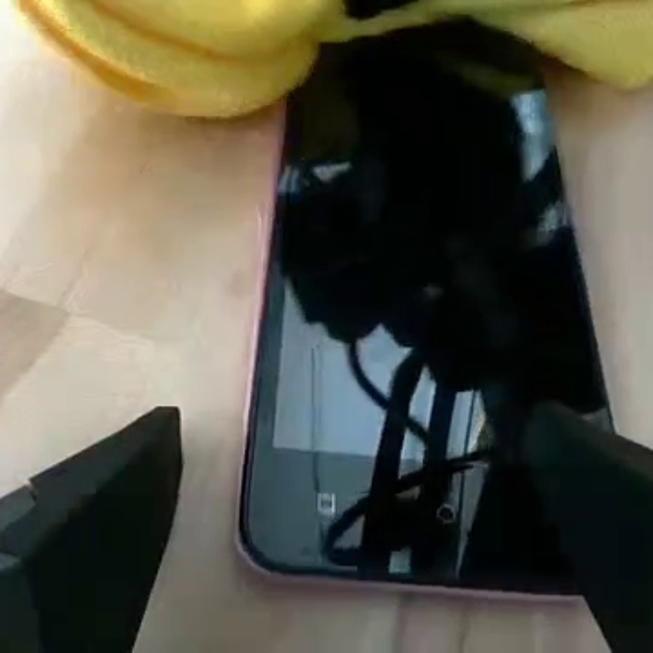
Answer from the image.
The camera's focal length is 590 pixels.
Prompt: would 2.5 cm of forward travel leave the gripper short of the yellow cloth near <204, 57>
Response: Yes.

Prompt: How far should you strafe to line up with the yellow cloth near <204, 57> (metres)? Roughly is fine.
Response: Left: 0.03 m.

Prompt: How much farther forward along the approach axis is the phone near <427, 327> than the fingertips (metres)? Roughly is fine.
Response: 0.02 m.

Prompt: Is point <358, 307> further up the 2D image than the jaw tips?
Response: Yes.

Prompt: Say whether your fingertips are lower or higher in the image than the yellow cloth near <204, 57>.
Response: Lower.

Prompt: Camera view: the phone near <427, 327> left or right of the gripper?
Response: Right.

